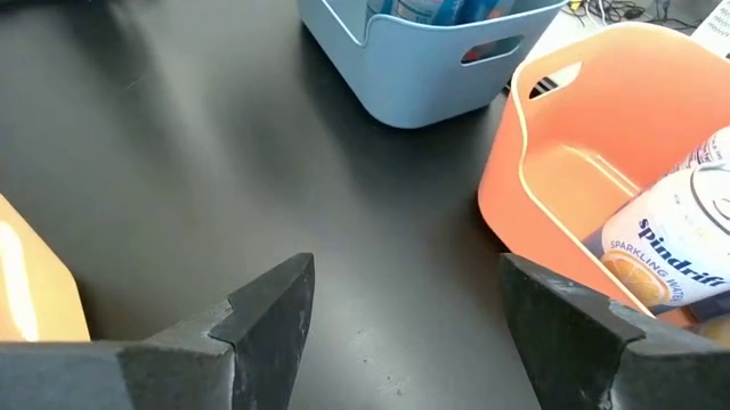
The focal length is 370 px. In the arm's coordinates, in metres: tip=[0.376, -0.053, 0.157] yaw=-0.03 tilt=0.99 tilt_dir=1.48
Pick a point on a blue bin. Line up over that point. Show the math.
Blue bin: pixel (396, 56)
Spot straight below the gripper: (365, 379)
Gap right in the image ~ 0.014 m
Gap up in the image ~ 0.204 m
Image right, in the arm's axes = (cos(yaw), sin(yaw)) = (cos(-0.03), sin(-0.03)) = (1.000, -0.030)
Image up, in the arm's axes = (-sin(yaw), cos(yaw)) = (0.030, 1.000)
Move = gap right * image right + gap up * image up = 0.014 * (1.000, -0.030) + 0.204 * (0.030, 1.000) = (0.020, 0.204) m
New position = tip + move = (0.376, -0.053) + (0.020, 0.204) = (0.396, 0.151) m
Length of the move = sqrt(0.020**2 + 0.204**2) = 0.205 m
Lined up to begin with (within 0.02 m)? 0.205 >= 0.02, so no
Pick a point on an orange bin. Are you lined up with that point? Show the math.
Orange bin: pixel (591, 140)
Spot straight below the gripper: (365, 379)
Gap right in the image ~ 0.209 m
Gap up in the image ~ 0.204 m
Image right, in the arm's axes = (cos(yaw), sin(yaw)) = (cos(-0.03), sin(-0.03)) = (1.000, -0.030)
Image up, in the arm's axes = (-sin(yaw), cos(yaw)) = (0.030, 1.000)
Move = gap right * image right + gap up * image up = 0.209 * (1.000, -0.030) + 0.204 * (0.030, 1.000) = (0.215, 0.198) m
New position = tip + move = (0.376, -0.053) + (0.215, 0.198) = (0.591, 0.145) m
Length of the move = sqrt(0.215**2 + 0.198**2) = 0.292 m
Lined up (within 0.02 m)? 0.292 >= 0.02, so no
